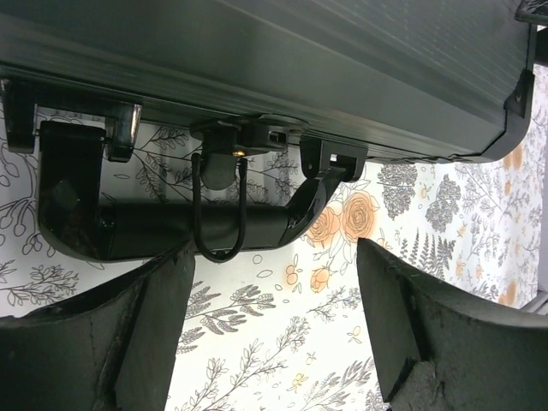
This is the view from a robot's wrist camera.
Measured from the camera, the closer of the point at column 497, row 158 and the point at column 35, row 219 is the point at column 35, row 219.
In camera coordinates, the point at column 424, row 134 has a depth of 13.4 cm.
Of the point at column 429, row 26 and the point at column 47, row 68, the one farther from the camera is the point at column 429, row 26.
